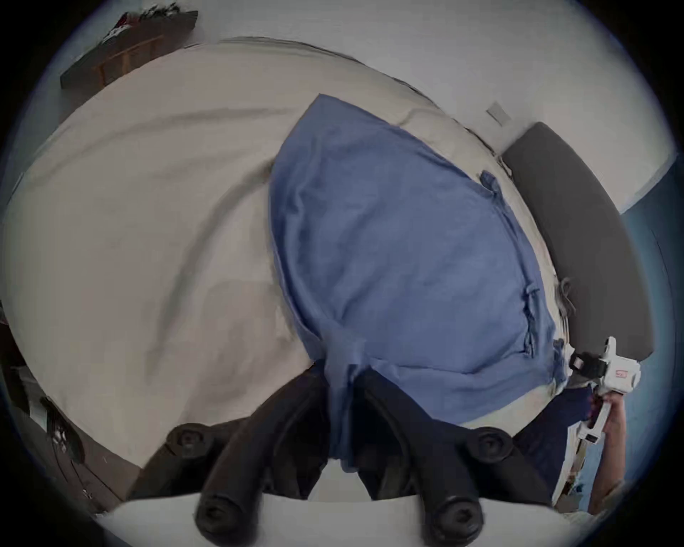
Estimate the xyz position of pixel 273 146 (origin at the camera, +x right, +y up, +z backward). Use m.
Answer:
(-0.072, 0.134, -0.179)

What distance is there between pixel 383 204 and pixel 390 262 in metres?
0.070

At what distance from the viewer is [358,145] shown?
0.775 ft

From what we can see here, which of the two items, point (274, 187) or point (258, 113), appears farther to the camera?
point (258, 113)

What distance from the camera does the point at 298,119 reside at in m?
0.217

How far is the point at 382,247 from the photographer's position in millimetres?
191

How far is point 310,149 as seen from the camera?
19.9cm

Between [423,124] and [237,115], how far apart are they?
0.496 meters

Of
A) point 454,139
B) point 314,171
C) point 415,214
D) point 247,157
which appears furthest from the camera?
point 454,139

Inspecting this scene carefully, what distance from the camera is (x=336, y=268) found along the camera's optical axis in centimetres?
16.6

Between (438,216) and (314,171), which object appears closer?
(314,171)

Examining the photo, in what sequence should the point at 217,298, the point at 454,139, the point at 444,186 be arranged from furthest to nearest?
1. the point at 454,139
2. the point at 444,186
3. the point at 217,298

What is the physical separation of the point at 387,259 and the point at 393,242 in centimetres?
2.3

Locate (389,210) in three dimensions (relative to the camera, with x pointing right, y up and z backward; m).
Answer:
(0.052, 0.070, -0.212)

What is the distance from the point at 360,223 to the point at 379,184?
0.070 metres

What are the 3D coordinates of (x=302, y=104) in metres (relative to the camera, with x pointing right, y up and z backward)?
(-0.062, 0.269, -0.242)

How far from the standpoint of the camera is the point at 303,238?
0.531 ft

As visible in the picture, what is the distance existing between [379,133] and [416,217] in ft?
0.552

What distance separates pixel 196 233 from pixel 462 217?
0.334m

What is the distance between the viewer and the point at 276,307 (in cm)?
13.5

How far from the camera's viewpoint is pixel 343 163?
0.696 feet

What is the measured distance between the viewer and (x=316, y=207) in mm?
177
